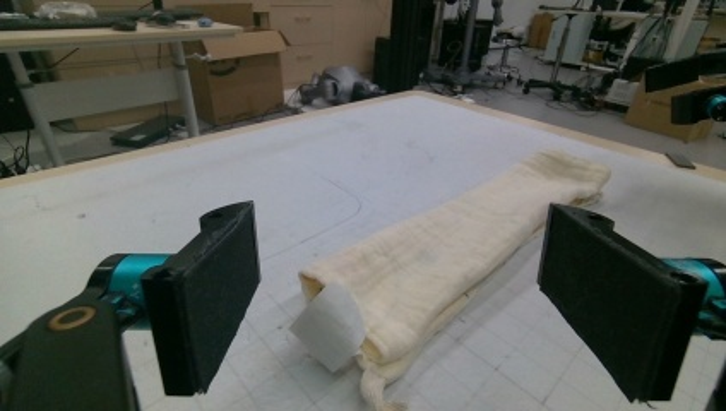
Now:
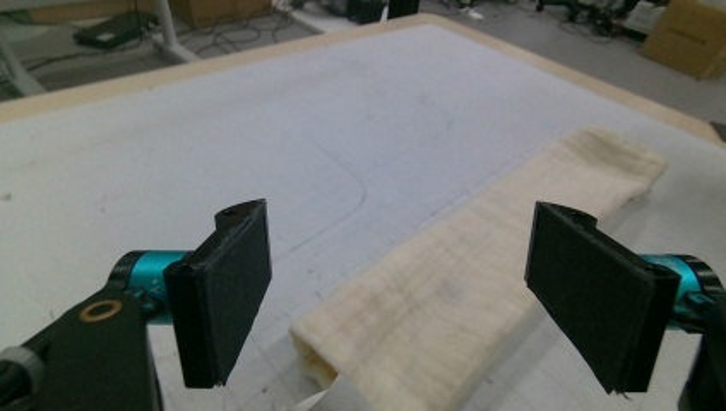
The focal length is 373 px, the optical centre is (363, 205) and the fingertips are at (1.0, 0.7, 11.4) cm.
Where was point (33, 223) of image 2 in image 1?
[101, 231]
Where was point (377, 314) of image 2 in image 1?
[367, 268]
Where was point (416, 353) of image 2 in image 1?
[399, 295]
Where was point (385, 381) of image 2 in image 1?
[376, 313]
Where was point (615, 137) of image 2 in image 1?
[566, 155]
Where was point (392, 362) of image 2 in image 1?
[380, 302]
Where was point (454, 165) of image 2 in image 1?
[435, 185]
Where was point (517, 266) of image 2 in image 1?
[481, 238]
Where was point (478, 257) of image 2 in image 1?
[450, 235]
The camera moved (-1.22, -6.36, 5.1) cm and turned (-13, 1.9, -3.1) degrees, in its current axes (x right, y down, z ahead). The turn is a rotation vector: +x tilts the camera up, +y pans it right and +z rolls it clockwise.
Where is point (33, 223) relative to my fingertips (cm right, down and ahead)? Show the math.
Same point in image 1: (101, 231)
Lens distortion: small
Without the rotation = (101, 231) rotated by (13, -1.9, 3.1) degrees = (79, 130)
Disparity in y = 130 - 223 = -93 px
Pixels from centre = 130 - 205 = -75 px
Depth = (focal length × move down - pixels from centre × move ahead) / disparity = (373 × (-6.36) - (-75) × 5.1) / (-93) = (-2372.28 - (-382.5)) / (-93) = -1989.78 / (-93) = 21.4 cm
Right of the camera ≈ -19.2 cm
Down from the camera ≈ 1.0 cm
From the fingertips = (right, down, depth) - fingertips = (-19.2, 1.0, 21.4) - (1.0, 0.7, 11.4) = (-20.2, 0.3, 10.0) cm
Between the fingers? no
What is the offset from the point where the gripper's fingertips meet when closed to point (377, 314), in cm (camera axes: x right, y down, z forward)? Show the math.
Same point in image 1: (367, 268)
Lens distortion: small
Without the rotation = (367, 268) rotated by (13, -1.9, 3.1) degrees = (354, 183)
Disparity in y = 183 - 314 = -131 px
Pixels from centre = 183 - 205 = -22 px
Depth = (focal length × move down - pixels from centre × move ahead) / disparity = (373 × (-6.36) - (-22) × 5.1) / (-131) = (-2372.28 - (-112.2)) / (-131) = -2260.08 / (-131) = 17.3 cm
Right of the camera = (x - centre x) × depth / focal length = (377 - 363) × 17.3 / 373 = 0.6 cm
Down from the camera = (y - centre y) × depth / focal length = (314 - 205) × 17.3 / 373 = 5.1 cm
From the fingertips = (right, down, depth) - fingertips = (0.6, 5.1, 17.3) - (1.0, 0.7, 11.4) = (-0.4, 4.4, 5.9) cm
Between the fingers? no
